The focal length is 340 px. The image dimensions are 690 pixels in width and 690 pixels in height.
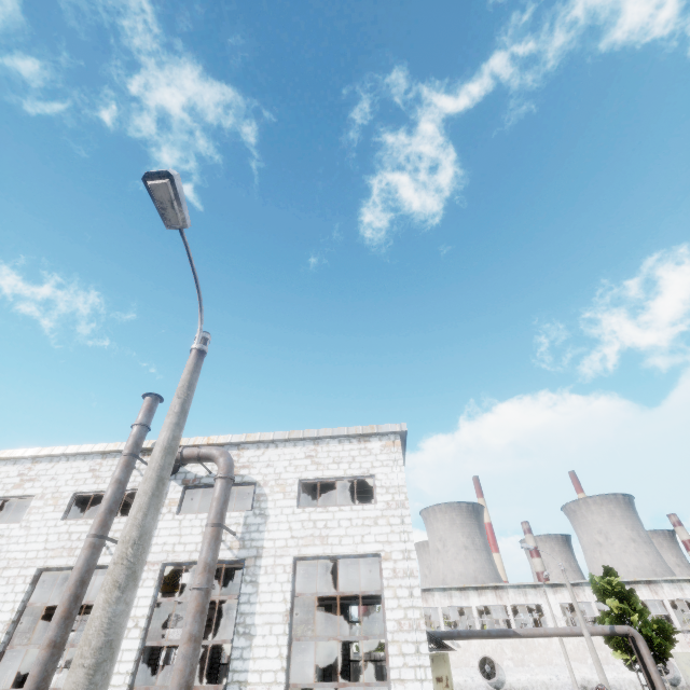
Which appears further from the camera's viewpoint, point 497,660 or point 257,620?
point 497,660

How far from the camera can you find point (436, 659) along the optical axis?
15336 mm

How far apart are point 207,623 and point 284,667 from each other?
20.0 metres

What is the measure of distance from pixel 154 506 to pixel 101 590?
89 cm

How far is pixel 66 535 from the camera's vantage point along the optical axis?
1259 cm

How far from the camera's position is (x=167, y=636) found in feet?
144

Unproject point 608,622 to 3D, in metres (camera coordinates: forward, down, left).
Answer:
(27.12, 21.83, -20.73)

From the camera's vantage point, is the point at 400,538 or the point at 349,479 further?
the point at 349,479

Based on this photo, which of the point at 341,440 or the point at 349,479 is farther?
the point at 341,440

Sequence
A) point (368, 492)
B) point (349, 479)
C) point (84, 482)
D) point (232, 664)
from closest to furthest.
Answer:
point (232, 664) → point (349, 479) → point (84, 482) → point (368, 492)

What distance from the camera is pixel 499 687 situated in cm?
3728

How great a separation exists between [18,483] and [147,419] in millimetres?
5844

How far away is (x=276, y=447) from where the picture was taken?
1397cm

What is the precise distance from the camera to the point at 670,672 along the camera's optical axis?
36531mm

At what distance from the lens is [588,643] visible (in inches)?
888

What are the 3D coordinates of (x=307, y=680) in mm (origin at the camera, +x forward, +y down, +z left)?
(53219, 51805, 5738)

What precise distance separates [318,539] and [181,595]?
71.8 feet

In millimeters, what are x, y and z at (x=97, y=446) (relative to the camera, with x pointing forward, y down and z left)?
(14578, 4305, 10455)

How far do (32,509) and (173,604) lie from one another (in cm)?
1766

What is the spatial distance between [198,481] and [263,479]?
2.57m

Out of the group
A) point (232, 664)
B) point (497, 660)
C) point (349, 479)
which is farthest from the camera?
point (497, 660)

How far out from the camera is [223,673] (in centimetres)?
4150

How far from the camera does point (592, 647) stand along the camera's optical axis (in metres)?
22.4
